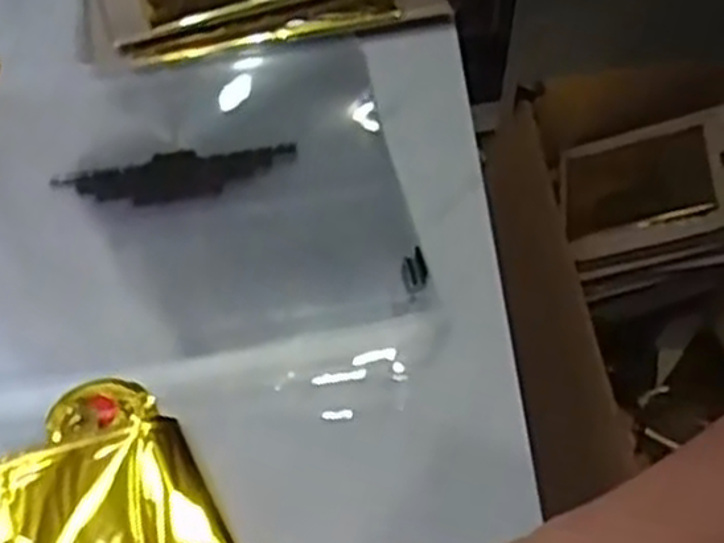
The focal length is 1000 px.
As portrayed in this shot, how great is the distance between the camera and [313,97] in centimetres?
48.9

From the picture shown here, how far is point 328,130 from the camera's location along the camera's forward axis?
48.6cm

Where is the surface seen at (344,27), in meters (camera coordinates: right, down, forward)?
(-0.009, -0.128, 0.520)

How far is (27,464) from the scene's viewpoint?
1.207 feet

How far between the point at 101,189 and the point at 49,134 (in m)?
0.047

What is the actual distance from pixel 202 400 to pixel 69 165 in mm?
150

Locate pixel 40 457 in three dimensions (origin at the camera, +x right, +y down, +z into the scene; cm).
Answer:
(-11.8, 6.8, 37.0)

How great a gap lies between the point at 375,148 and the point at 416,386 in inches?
5.48

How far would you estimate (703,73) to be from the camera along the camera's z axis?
3.143ft

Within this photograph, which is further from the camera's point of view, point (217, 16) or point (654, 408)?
point (654, 408)

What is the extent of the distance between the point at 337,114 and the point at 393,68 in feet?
0.135

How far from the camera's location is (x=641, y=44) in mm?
1446

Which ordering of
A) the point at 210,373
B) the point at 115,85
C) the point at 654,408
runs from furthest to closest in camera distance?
the point at 654,408 → the point at 115,85 → the point at 210,373

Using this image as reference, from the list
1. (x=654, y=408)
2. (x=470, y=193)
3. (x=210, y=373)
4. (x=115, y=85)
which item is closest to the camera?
(x=210, y=373)

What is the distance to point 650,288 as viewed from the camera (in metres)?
0.878

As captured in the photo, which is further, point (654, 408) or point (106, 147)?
point (654, 408)

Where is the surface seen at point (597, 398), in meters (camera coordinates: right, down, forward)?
(0.203, 0.109, 0.871)

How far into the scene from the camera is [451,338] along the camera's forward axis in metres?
0.406

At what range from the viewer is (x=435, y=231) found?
44.7 centimetres

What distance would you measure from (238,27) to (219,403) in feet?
0.700

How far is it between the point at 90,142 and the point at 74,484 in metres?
0.182

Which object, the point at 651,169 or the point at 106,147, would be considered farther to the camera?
the point at 651,169

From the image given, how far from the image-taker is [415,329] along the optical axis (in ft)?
1.343
